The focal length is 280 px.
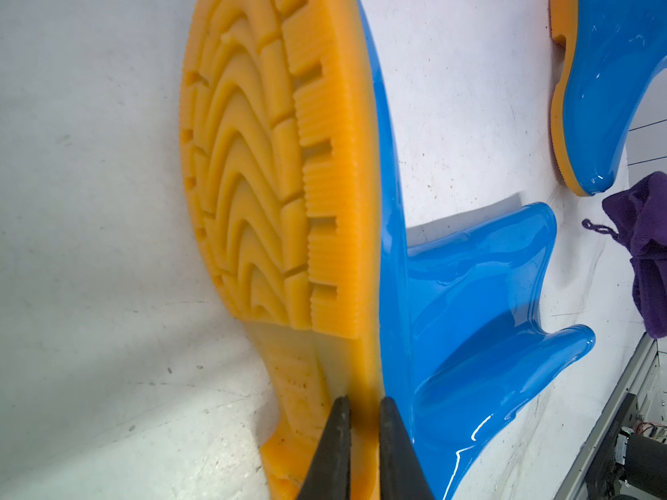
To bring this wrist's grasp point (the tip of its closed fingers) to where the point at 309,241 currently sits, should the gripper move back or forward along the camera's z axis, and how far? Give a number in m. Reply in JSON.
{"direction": "back", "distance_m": 0.025}

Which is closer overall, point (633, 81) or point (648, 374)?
point (633, 81)

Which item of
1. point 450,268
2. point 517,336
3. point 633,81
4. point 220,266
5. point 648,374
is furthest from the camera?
point 648,374

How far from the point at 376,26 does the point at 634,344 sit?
2.044ft

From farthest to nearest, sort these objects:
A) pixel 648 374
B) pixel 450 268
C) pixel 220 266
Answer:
pixel 648 374
pixel 450 268
pixel 220 266

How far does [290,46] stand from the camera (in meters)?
0.06

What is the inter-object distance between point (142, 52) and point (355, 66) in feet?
0.32

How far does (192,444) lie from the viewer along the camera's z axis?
0.12m

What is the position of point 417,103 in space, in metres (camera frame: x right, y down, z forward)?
(0.058, -0.093, 0.187)

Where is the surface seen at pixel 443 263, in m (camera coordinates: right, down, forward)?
(0.071, 0.008, 0.176)

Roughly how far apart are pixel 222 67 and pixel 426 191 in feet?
0.47

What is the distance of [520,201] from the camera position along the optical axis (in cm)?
25.5

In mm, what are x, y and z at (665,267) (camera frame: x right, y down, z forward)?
(307, 15, 235)

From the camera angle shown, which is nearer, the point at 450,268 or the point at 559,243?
the point at 450,268

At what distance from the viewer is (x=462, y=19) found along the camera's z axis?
0.702ft

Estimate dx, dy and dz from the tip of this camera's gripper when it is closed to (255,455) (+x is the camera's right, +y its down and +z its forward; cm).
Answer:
(-4.3, 3.8, 3.7)

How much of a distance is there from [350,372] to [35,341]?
0.10 meters

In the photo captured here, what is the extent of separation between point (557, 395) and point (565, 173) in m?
0.23

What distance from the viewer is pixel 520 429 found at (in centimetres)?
24.6

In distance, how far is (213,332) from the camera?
0.408 feet

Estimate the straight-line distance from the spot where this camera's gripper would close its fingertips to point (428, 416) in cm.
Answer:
9.3

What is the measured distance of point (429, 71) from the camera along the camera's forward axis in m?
0.19

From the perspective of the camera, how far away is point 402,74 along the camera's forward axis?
0.592 feet

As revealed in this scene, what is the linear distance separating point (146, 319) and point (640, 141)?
77.1cm

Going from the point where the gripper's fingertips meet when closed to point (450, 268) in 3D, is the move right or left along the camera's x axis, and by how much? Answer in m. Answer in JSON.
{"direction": "right", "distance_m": 0.070}

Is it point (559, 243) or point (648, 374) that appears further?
point (648, 374)

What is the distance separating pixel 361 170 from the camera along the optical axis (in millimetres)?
62
